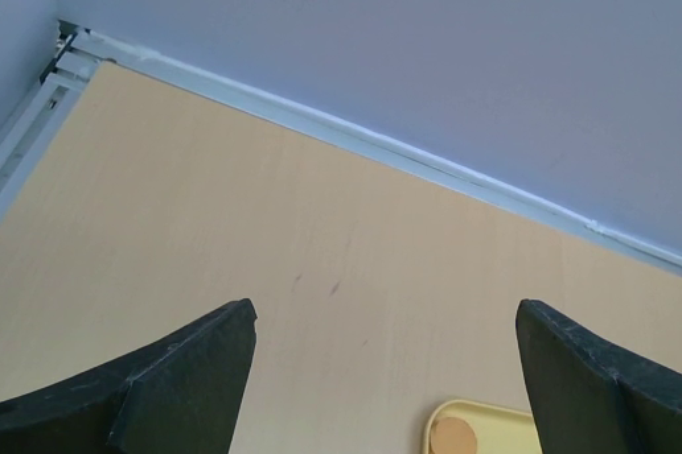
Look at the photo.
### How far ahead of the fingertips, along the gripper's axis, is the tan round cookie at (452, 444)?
Approx. 62 mm.

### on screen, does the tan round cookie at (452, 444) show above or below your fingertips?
Below.

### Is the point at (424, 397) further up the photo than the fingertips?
No.

